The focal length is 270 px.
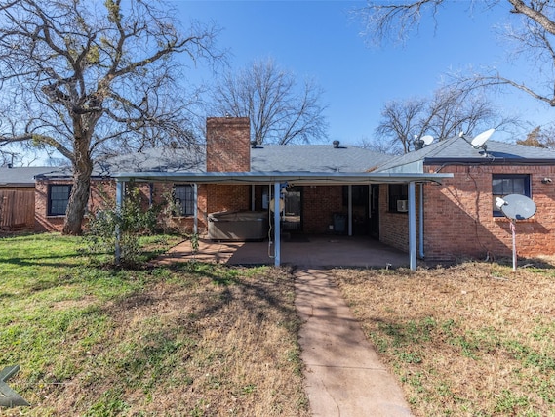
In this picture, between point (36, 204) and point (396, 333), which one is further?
point (36, 204)

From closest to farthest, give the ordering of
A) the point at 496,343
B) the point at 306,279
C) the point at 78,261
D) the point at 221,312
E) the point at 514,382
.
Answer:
the point at 514,382
the point at 496,343
the point at 221,312
the point at 306,279
the point at 78,261

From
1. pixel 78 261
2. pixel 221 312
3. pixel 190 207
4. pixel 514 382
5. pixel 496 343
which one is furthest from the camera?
pixel 190 207

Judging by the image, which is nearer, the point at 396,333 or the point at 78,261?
the point at 396,333

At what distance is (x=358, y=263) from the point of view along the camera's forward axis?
267 inches

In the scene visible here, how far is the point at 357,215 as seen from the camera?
40.7 ft

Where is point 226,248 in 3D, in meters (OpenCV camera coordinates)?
(-1.67, 1.33, 9.00)

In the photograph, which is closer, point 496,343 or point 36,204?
point 496,343

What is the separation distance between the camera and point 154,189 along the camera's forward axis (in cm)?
1265

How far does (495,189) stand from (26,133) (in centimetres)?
1546

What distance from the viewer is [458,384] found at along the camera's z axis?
7.93ft

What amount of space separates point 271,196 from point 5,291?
8547 millimetres

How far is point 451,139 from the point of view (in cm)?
889

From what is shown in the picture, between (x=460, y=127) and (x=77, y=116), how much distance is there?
2810 cm

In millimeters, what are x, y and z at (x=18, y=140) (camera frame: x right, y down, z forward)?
(-8964, -2364, 9606)

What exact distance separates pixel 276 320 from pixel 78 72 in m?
9.59

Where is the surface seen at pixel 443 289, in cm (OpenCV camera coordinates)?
(308, 150, 491)

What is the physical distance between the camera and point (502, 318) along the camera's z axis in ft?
12.1

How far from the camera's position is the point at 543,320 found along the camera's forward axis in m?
3.65

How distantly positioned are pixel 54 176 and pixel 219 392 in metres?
14.9

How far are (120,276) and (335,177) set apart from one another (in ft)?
16.4

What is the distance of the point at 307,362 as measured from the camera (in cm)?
284

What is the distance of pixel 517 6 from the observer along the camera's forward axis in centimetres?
690
